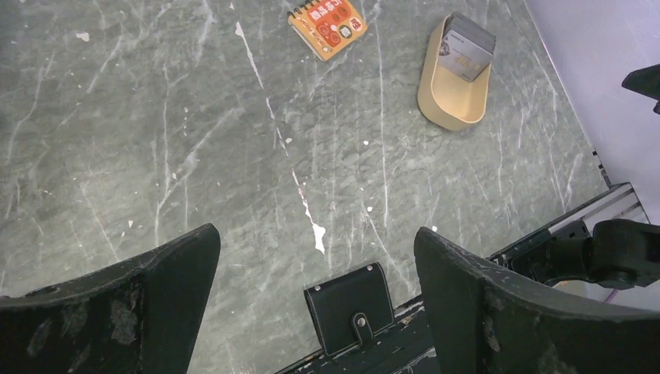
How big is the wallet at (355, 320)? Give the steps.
Actual size ≈ 8.7 cm
Edge pixels: (341, 276), (364, 346)
Size in pixels = √((364 − 341)² + (346 − 276)²) = 74 px
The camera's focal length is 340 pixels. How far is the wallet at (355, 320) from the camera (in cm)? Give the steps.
Distance = focal length × actual size / size in pixels = 340 × 8.7 / 74 = 40.0 cm
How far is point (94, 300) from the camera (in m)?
0.070
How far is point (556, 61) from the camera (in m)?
0.713
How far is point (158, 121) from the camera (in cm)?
38.8
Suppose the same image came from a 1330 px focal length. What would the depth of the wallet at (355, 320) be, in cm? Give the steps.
Distance = focal length × actual size / size in pixels = 1330 × 8.7 / 74 = 156.4 cm
